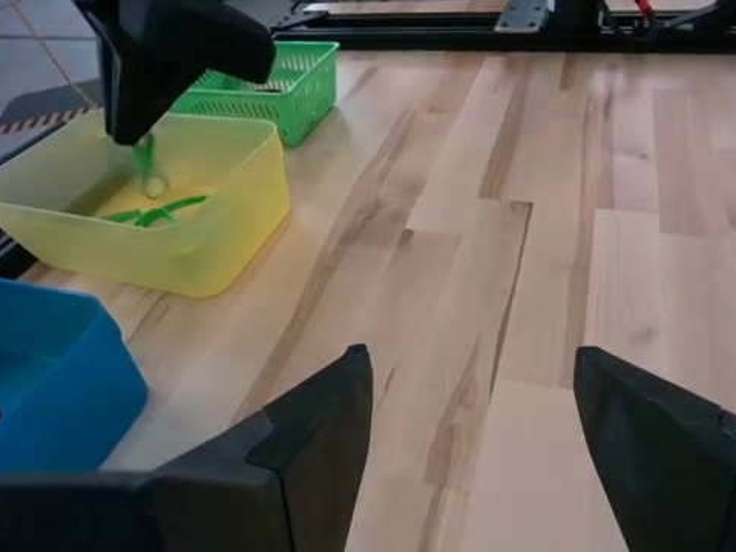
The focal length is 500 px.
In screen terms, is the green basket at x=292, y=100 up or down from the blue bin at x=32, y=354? up
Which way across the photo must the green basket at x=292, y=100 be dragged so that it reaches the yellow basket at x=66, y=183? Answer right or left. left
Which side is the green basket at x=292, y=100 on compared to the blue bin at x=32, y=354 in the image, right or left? right
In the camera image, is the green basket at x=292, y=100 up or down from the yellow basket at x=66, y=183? up
